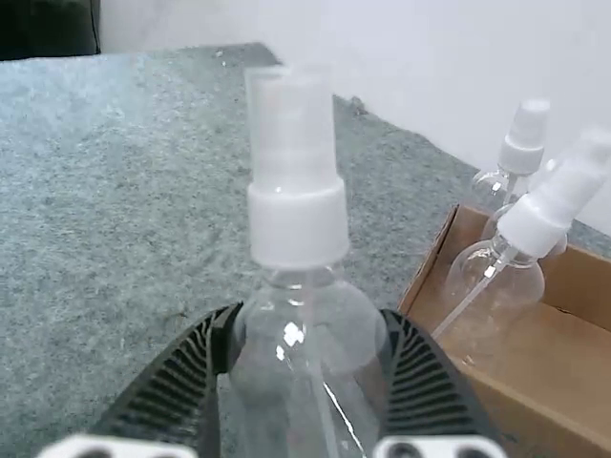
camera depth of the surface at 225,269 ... 274 millimeters.
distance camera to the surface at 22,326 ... 219 millimeters.
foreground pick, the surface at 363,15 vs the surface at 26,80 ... The surface at 26,80.
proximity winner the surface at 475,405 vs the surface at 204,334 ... The surface at 475,405.
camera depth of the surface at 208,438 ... 83 millimeters.
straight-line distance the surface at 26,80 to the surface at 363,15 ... 372 millimeters.
